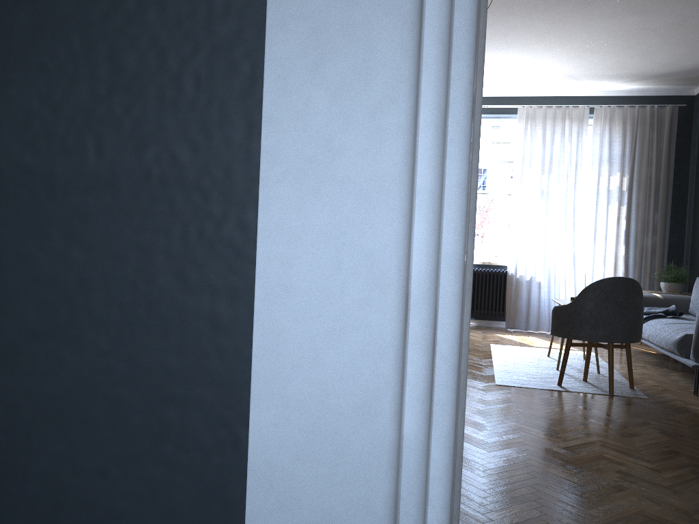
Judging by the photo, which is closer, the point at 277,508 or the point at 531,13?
the point at 277,508

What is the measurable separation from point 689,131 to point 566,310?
14.5 feet

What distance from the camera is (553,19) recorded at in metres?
5.29

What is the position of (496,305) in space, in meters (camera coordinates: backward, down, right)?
(-7.64, 0.42, 1.86)

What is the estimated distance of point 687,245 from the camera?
7.22 m

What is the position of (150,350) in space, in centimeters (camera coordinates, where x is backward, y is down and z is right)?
(-36, 5, -12)

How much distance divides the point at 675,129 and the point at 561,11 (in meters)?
2.93

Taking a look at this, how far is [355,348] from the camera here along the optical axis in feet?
0.99

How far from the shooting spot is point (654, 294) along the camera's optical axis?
6.21 m

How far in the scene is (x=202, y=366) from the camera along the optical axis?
35 cm

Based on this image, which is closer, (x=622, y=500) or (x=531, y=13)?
(x=622, y=500)

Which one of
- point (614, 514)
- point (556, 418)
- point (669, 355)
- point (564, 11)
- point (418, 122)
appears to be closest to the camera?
point (418, 122)

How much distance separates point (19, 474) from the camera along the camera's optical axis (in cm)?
38

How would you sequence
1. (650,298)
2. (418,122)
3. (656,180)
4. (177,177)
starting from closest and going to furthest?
(418,122), (177,177), (650,298), (656,180)

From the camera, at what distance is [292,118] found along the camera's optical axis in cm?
31

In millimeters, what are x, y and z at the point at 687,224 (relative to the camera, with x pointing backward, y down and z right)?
(-7260, -562, 4057)

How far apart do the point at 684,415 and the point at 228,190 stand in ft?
13.2

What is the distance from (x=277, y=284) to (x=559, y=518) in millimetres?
2140

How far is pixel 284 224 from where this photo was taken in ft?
1.01

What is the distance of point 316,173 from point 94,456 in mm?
223

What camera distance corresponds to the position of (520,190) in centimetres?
748

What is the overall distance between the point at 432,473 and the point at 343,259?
125 millimetres

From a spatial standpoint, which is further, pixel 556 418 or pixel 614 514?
pixel 556 418
